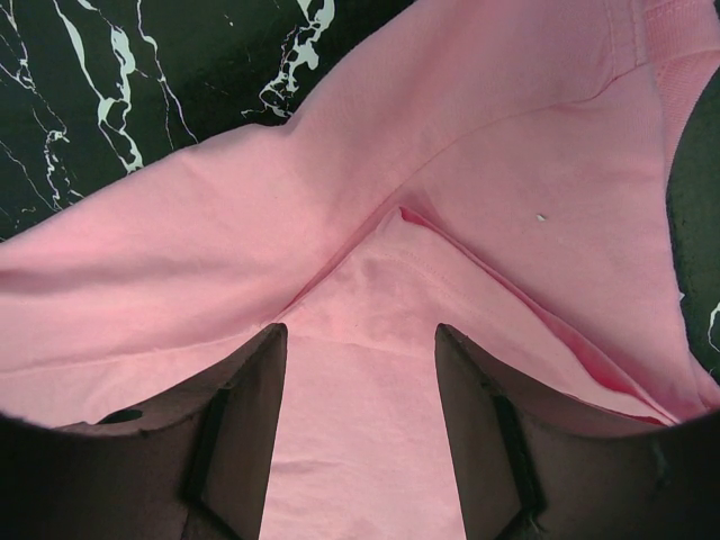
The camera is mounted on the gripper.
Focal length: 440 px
**Question:** How far are you from the pink cloth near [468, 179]? Measure from the fingertips.
**Answer:** 8.3 centimeters

